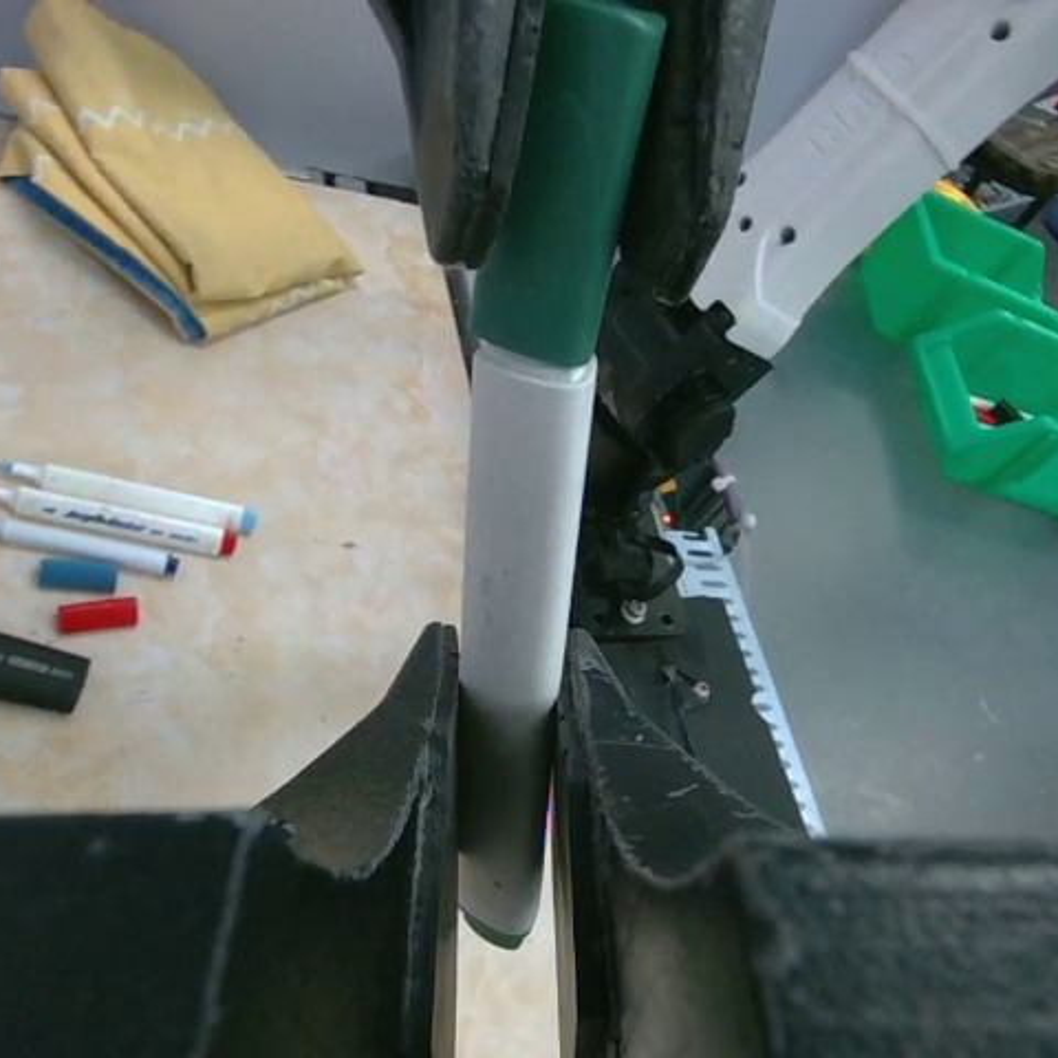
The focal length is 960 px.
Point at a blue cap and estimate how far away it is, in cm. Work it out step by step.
Position in the image: (69, 574)
Opposite edges: (38, 572), (117, 578)
Size in the image = √((117 − 38)² + (578 − 572)²) = 79 px
Actual size ≈ 3.1 cm
Distance from the camera = focal length × actual size / size in the image = 960 × 3.1 / 79 = 37.7 cm
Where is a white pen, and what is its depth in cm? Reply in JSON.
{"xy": [23, 534], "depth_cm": 39.6}
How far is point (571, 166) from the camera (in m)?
0.080
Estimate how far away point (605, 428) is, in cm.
48.6
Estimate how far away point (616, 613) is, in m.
0.493
